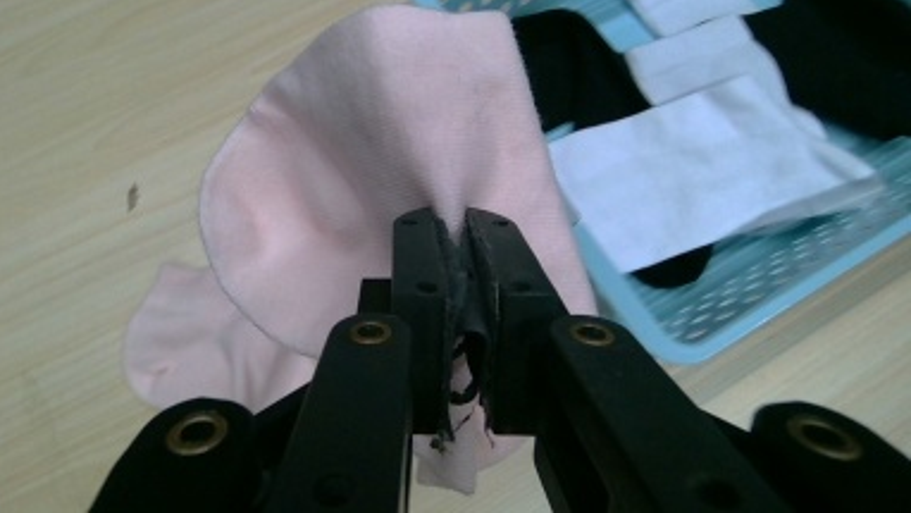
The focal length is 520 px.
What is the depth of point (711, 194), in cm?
27.5
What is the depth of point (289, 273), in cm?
16.1
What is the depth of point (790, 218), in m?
0.27
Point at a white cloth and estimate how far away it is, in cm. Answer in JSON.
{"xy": [704, 170], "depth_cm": 27.7}
